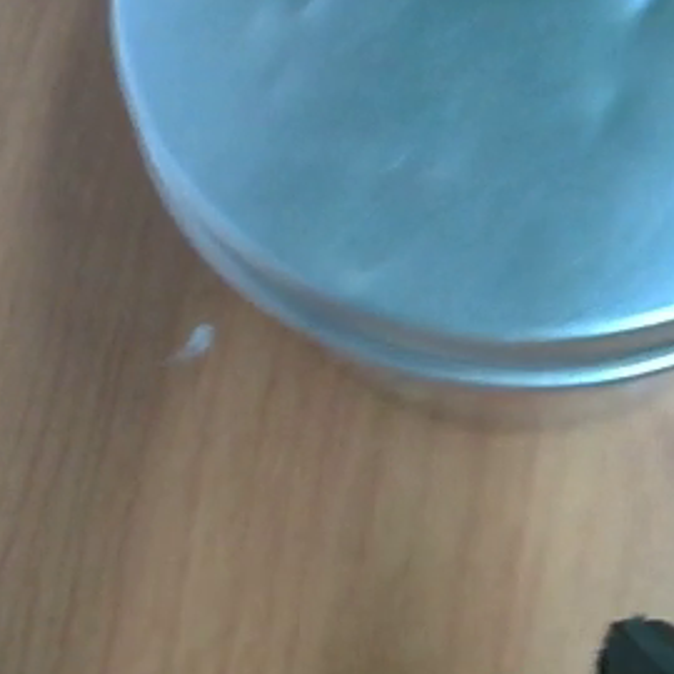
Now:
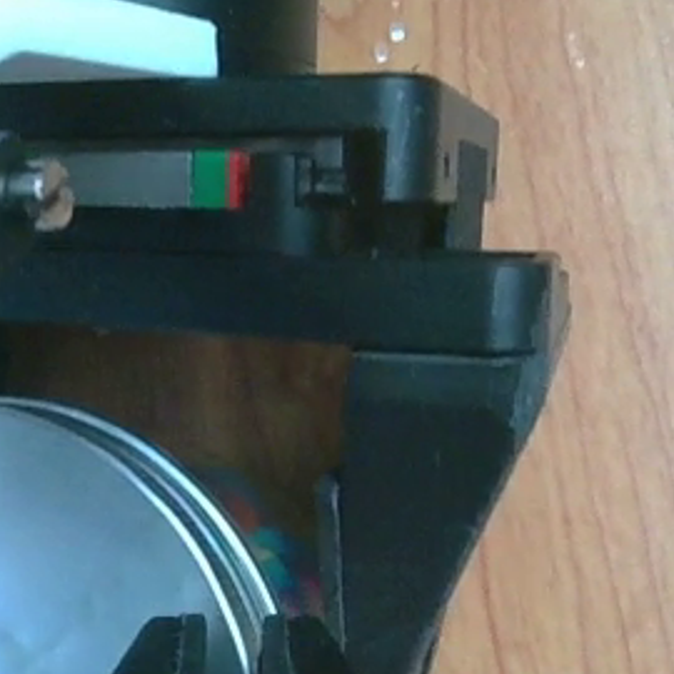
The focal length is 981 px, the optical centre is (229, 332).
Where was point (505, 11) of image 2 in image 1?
out of view
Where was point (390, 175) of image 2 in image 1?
out of view
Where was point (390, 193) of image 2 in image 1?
out of view
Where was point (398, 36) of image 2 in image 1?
out of view
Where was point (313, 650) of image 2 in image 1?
on the gripper
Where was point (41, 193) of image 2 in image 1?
out of view
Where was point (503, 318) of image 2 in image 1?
out of view
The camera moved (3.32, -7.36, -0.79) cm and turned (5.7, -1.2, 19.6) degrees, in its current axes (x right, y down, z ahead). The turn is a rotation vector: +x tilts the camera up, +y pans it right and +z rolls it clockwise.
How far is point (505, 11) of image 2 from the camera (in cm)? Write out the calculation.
Match in image 1: out of view, so can't triangulate
Depth ≈ 17.2 cm
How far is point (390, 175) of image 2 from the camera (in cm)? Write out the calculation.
Match in image 1: out of view, so can't triangulate
Depth ≈ 9.9 cm
